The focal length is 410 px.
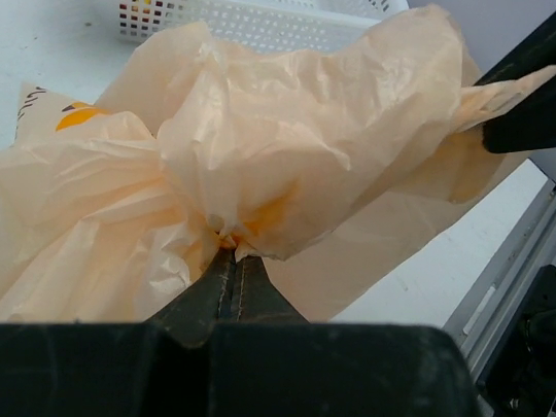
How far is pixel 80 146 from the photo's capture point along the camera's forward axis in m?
0.142

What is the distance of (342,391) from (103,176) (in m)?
0.132

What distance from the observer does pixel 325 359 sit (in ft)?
0.107

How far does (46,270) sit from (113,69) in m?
0.336

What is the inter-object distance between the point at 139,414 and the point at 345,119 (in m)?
0.093

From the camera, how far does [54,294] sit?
0.129 m

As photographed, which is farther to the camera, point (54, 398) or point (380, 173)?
point (380, 173)

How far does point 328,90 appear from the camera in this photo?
11.8 cm

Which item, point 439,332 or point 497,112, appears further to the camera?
point 497,112

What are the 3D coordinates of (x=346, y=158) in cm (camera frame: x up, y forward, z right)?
(1.4, 11.1, 1.8)

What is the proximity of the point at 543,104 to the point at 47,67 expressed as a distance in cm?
42.1

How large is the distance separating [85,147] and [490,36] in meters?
0.605

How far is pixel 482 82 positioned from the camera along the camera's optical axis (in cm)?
12.0

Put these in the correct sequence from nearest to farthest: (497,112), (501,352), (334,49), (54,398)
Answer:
(54,398) → (497,112) → (501,352) → (334,49)

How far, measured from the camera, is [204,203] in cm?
11.5

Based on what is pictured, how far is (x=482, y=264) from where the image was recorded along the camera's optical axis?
47.2cm

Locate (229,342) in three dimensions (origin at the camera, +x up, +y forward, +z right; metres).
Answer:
(-0.012, 0.035, -0.004)

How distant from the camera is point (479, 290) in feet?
1.501

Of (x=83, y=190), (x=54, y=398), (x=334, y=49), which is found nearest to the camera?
(x=54, y=398)

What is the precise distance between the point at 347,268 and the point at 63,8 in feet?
1.376

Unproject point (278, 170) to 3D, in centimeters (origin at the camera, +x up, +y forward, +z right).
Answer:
(1.0, 11.1, 0.0)

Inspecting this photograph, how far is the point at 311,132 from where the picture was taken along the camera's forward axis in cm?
11.1

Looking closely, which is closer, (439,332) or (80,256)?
(439,332)
